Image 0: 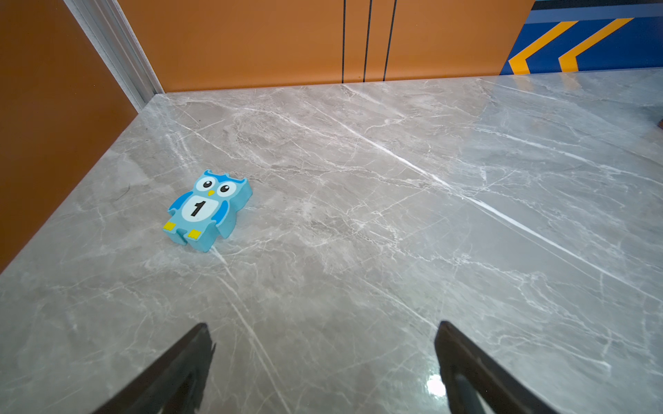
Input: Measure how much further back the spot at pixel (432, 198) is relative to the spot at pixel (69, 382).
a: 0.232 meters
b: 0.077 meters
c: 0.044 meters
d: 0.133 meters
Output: b: 0.077 meters
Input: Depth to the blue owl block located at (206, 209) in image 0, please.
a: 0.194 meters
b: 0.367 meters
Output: a: 0.194 meters
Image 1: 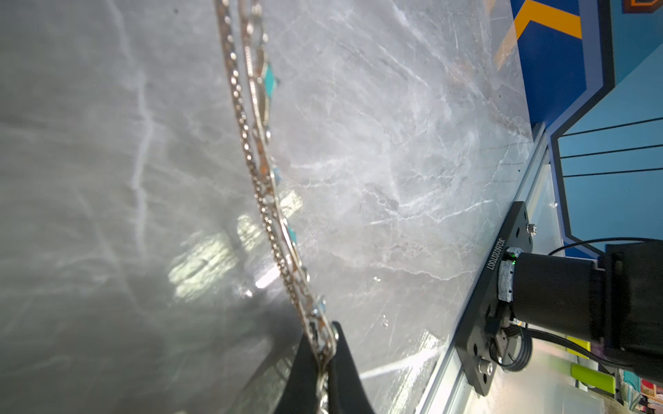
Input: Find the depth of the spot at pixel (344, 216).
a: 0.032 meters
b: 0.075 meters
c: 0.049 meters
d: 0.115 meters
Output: d: 0.115 meters
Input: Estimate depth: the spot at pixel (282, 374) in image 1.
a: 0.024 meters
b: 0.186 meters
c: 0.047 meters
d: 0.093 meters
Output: d: 0.093 meters
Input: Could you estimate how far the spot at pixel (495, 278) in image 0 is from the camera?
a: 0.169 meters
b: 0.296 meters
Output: a: 0.169 meters
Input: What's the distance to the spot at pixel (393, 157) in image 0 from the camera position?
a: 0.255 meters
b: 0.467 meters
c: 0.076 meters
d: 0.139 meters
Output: a: 0.255 meters
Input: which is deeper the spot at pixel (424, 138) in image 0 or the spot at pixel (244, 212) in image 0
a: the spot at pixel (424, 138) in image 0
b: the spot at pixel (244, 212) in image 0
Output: a: the spot at pixel (424, 138) in image 0
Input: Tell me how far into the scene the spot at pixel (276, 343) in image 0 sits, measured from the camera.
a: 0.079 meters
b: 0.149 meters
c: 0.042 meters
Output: b: 0.149 meters
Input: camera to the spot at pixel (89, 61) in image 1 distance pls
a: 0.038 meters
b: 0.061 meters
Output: b: 0.061 meters
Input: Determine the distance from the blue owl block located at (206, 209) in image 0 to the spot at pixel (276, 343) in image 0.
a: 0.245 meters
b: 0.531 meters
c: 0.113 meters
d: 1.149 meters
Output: c: 0.113 meters
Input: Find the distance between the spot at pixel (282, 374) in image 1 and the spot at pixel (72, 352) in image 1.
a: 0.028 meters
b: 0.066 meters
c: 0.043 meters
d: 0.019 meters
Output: b: 0.066 meters
